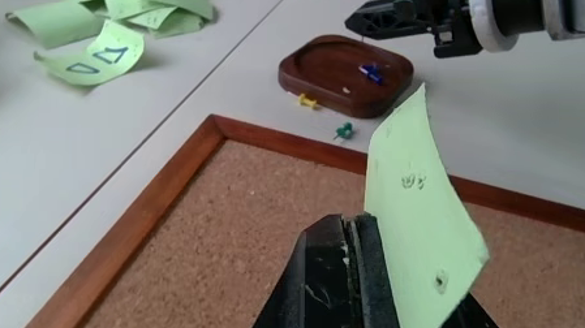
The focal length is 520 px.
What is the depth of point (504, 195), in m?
0.302
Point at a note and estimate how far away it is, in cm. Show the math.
Location: (116, 50)
Edge pixels: (54, 75), (141, 36)
Size in the image = sqrt((141 - 54)^2 + (75 - 36)^2) = 95 px
True size ≈ 8.0 cm
Distance from the camera = focal length * true size / size in the image = 520 * 8.0 / 95 = 43.8 cm
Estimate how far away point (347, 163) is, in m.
0.313
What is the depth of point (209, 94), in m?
0.389
